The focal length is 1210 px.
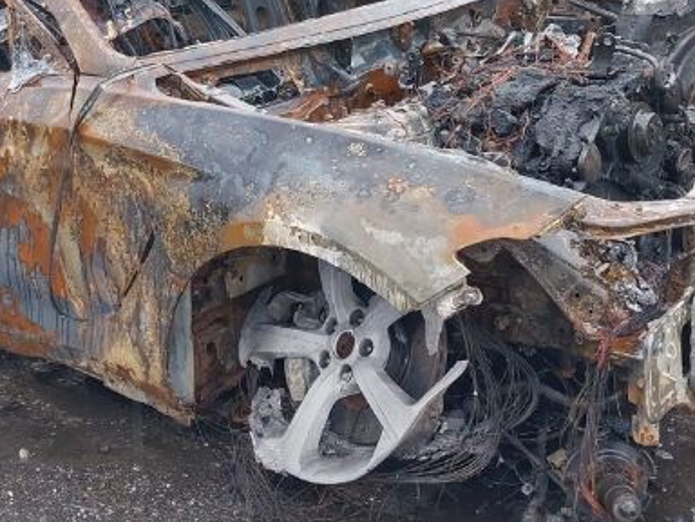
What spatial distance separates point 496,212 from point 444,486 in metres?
1.03

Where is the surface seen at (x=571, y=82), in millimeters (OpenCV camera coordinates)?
(657, -528, 3591)

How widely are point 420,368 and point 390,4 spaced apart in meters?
1.47

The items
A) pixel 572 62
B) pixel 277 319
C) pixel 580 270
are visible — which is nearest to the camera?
pixel 580 270

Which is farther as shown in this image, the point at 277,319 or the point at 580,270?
the point at 277,319

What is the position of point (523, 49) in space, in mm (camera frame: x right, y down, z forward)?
(579, -695, 3987)

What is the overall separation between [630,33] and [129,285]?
83.9 inches

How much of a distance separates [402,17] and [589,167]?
998mm

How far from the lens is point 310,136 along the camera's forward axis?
2.98 m

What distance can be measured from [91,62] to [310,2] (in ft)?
5.94

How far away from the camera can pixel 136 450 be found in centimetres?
369

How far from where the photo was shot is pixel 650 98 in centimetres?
380

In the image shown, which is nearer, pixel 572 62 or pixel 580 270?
pixel 580 270

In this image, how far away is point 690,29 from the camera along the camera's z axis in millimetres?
4277

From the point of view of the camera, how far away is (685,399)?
2.96 m

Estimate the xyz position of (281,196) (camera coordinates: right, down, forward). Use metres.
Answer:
(-0.16, -0.16, 2.91)

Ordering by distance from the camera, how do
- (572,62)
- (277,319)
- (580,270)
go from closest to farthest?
(580,270) → (277,319) → (572,62)

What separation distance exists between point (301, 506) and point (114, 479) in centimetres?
58

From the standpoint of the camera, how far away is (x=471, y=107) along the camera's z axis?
3.49 m

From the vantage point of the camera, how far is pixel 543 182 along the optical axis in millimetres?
2987

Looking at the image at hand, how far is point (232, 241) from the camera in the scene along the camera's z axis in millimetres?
3003

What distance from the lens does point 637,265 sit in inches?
118
